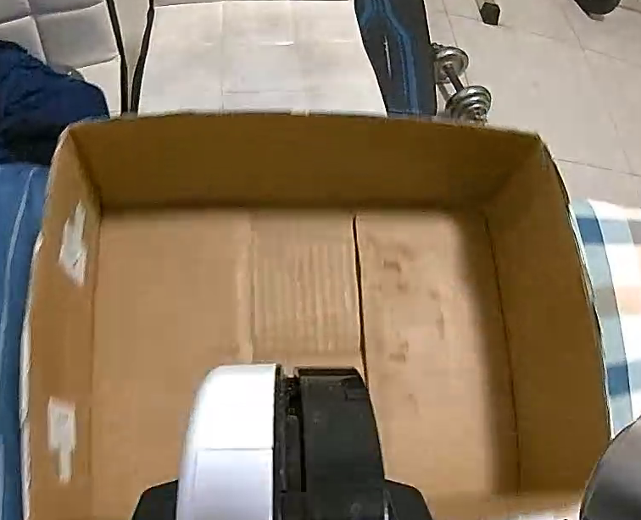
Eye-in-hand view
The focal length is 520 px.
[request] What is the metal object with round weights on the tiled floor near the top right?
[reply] It is a dumbbell.
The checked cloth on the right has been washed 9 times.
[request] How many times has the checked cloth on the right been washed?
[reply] The checked cloth has been washed 9 times.
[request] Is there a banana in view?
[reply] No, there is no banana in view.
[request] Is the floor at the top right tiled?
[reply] Yes, it is tiled.
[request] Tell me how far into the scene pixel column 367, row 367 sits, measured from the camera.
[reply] Approximately 0.368 m.
